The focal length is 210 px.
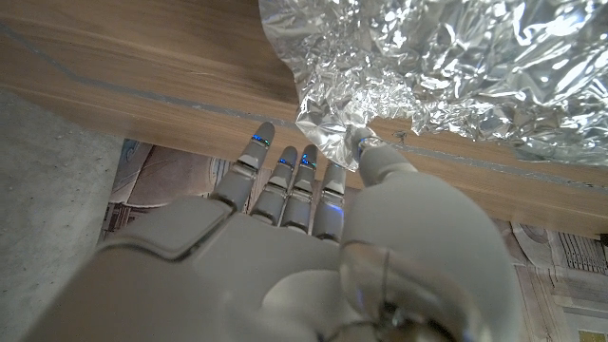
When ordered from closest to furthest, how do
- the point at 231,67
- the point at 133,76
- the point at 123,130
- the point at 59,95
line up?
1. the point at 231,67
2. the point at 133,76
3. the point at 59,95
4. the point at 123,130

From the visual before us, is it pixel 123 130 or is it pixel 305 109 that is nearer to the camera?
pixel 305 109

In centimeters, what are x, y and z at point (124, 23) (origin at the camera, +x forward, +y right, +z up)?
(16.3, -14.1, 11.1)

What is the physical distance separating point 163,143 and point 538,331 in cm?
88.5

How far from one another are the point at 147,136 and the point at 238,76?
1.207ft

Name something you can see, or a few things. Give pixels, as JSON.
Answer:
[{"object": "crinkled foil", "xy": [428, 66]}]

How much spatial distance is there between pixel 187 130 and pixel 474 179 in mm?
470

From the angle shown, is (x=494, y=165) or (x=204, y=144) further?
(x=204, y=144)

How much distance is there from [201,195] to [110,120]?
213 millimetres

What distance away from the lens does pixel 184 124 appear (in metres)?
0.342

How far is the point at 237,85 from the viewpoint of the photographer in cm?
21.1

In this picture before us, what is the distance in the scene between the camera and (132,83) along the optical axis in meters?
0.248

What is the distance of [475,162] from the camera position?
0.899 ft

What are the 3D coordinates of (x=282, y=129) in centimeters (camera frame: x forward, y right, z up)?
(28.6, -3.4, 6.1)

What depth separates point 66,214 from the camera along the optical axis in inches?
19.19

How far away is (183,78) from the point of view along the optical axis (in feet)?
0.719

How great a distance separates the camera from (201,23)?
5.87 inches

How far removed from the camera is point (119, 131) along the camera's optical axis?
1.487 feet
